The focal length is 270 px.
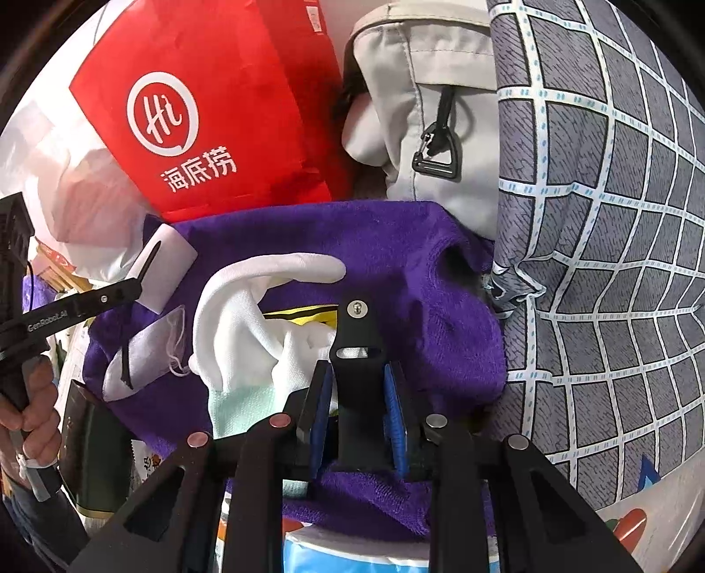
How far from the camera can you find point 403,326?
156mm

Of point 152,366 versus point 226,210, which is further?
point 226,210

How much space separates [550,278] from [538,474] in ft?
0.366

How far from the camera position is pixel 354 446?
0.102 m

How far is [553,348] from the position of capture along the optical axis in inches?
4.92

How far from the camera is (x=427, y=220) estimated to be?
17.0 cm

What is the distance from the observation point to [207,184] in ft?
0.660

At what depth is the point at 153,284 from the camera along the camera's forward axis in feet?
0.680

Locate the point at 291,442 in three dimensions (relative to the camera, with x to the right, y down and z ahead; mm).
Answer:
(-20, 43, 72)

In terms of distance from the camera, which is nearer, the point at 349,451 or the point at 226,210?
the point at 349,451

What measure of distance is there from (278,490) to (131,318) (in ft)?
0.954

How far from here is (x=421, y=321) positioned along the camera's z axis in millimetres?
146

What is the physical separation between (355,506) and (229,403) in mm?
81

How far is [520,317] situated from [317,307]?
0.402ft

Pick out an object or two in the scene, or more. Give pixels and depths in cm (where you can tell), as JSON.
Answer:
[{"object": "metal stud", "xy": [358, 309], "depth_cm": 12.5}, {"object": "checked grey cloth", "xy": [608, 221]}, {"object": "white face mask", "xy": [146, 353], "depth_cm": 19.1}]

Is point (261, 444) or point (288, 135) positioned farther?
point (288, 135)

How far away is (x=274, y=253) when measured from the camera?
22.4 centimetres

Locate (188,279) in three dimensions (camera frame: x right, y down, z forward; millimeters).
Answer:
(-175, -21, 241)
